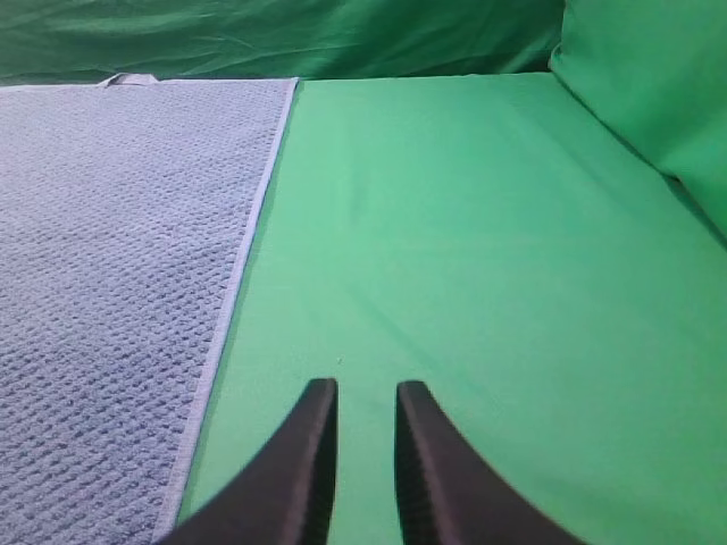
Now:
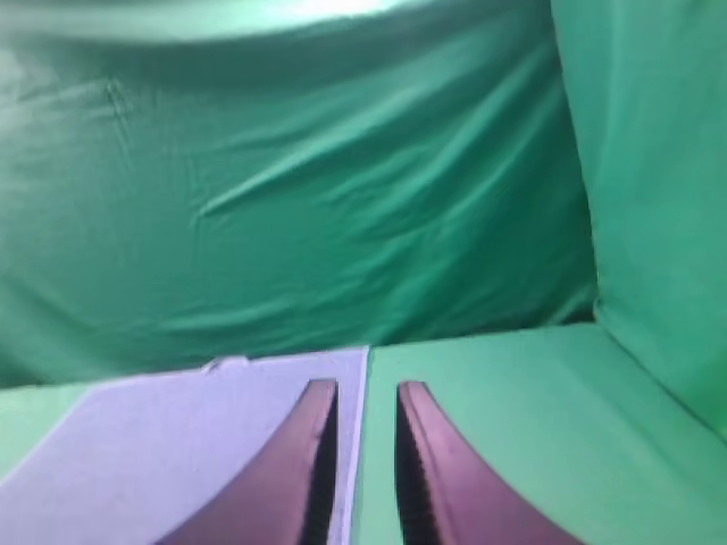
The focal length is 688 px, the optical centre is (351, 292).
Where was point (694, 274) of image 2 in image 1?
out of view
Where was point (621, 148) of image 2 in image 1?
out of view
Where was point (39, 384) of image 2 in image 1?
out of view
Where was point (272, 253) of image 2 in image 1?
out of view
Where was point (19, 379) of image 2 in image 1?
out of view
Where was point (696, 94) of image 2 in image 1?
out of view
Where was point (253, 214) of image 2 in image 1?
out of view
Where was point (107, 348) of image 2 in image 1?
out of view
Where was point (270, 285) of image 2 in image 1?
out of view
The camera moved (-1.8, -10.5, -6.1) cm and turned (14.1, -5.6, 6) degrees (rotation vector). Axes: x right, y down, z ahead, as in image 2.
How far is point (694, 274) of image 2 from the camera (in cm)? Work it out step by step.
Match in image 1: out of view, so can't triangulate
Depth ~ 54.0 cm
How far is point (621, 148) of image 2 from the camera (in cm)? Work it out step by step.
Match in image 1: out of view, so can't triangulate
Depth ~ 61.1 cm
